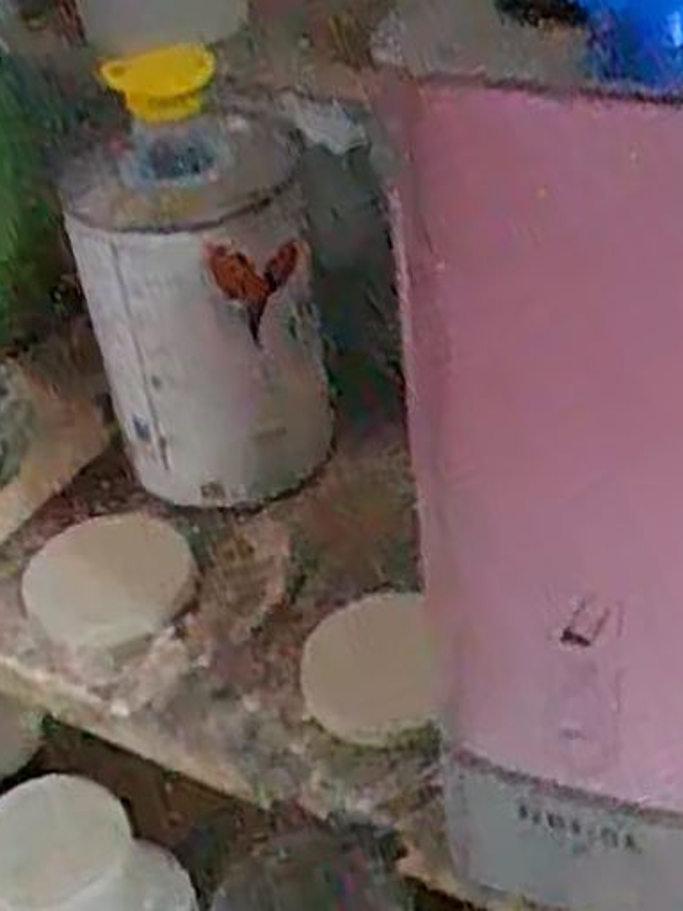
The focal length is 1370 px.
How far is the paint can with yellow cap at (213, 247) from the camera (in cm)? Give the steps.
Endpoints: (152, 49), (243, 506)
Actual size ~ 18.8 cm
Size in pixels = sqrt((243 - 152)**2 + (506 - 49)**2) = 466 px
Distance from the camera = focal length * actual size / size in pixels = 1370 * 18.8 / 466 = 55.3 cm
